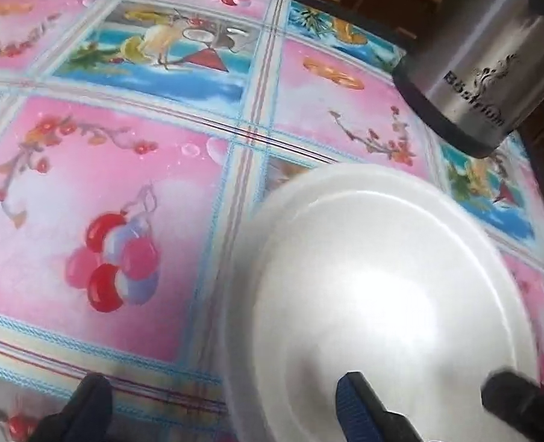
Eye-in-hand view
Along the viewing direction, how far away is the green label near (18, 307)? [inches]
Green label not found.
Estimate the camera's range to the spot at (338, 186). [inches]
5.4
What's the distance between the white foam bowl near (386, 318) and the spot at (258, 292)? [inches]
3.4
